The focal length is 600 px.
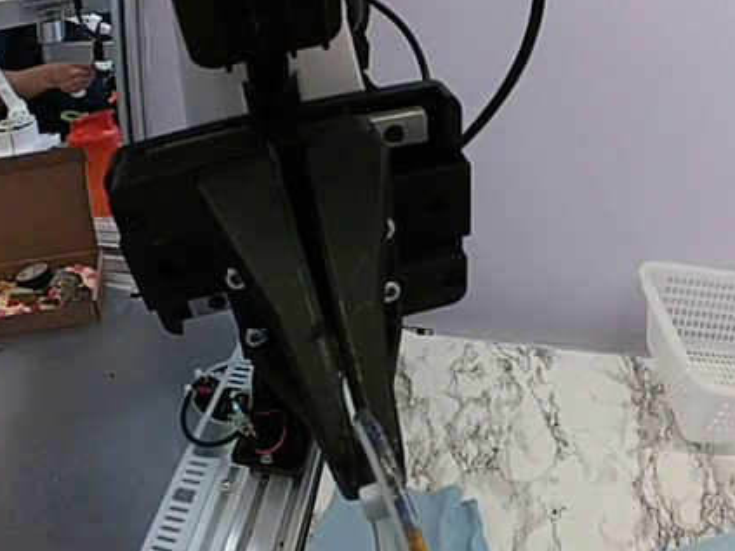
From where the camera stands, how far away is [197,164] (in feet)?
0.472

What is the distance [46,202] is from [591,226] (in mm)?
711

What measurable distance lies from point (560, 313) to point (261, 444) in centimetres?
44.0

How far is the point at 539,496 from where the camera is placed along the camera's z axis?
0.509 meters

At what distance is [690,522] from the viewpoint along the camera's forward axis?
1.558ft

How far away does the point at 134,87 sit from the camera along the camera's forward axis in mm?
664

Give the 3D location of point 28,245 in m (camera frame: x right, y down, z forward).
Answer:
(-0.473, -0.044, 0.745)

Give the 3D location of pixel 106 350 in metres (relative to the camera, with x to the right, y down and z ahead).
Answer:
(-0.308, 0.085, 0.658)

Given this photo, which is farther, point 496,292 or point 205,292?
point 496,292

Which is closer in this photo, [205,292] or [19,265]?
[205,292]

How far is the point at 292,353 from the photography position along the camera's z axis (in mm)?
117

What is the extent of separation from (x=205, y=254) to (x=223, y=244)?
0.044 m

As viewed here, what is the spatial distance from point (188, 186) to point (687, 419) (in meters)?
0.580

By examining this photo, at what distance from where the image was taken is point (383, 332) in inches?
4.72

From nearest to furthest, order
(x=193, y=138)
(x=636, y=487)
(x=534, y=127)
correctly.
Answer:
(x=193, y=138) → (x=636, y=487) → (x=534, y=127)

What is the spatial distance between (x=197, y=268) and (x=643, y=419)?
1.884ft

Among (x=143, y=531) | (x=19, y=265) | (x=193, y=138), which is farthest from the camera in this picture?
(x=19, y=265)

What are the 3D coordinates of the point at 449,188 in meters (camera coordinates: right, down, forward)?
(0.025, -0.027, 0.181)

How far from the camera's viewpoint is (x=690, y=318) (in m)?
0.712

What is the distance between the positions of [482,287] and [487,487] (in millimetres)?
308

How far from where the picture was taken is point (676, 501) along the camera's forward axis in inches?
19.61

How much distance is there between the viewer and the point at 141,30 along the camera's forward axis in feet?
2.086

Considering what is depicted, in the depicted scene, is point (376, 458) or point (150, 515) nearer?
point (376, 458)
